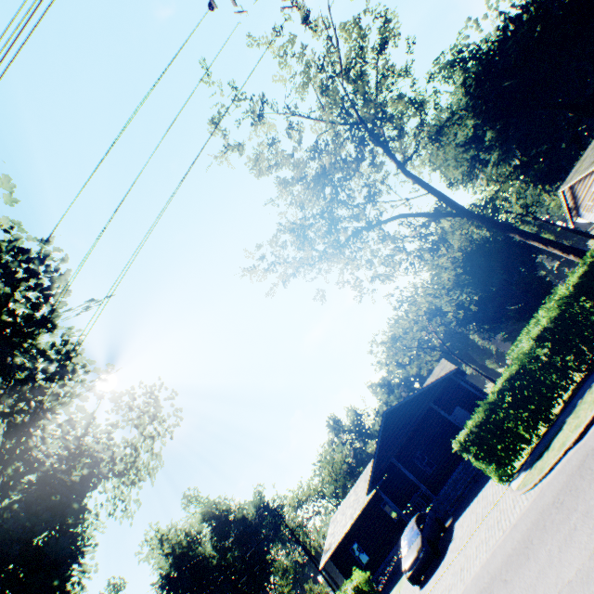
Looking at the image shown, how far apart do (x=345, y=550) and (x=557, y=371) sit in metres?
25.1

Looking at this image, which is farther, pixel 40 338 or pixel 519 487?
pixel 519 487

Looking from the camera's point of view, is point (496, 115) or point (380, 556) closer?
point (380, 556)

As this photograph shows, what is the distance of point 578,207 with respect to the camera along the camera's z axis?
30156 mm

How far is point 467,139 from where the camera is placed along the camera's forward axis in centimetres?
5025

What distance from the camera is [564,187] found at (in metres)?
28.1

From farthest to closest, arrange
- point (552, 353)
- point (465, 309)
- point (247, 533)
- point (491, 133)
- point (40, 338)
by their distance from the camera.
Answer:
point (247, 533) → point (465, 309) → point (491, 133) → point (552, 353) → point (40, 338)

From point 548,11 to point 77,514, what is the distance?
69.2 meters

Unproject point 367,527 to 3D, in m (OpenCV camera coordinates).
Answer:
(6.15, 20.25, 26.08)

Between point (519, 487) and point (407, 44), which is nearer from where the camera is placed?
point (519, 487)

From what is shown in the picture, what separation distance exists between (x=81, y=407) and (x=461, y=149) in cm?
6152

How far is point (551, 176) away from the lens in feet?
182

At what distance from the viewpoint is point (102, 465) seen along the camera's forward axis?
49.6 feet

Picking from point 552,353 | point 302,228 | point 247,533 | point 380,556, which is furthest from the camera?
point 247,533

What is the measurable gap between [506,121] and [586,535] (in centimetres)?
5660

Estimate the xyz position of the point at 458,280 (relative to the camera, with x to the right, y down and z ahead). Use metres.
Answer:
(27.45, -2.75, 50.34)

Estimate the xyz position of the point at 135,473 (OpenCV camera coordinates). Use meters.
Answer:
(-7.96, 8.69, 14.60)

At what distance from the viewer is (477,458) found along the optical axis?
1213 centimetres

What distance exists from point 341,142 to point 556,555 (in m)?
20.4

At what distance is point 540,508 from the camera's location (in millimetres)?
7891

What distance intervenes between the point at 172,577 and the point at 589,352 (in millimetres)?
78564

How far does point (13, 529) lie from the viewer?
25.7ft

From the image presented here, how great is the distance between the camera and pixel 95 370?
10.5 m
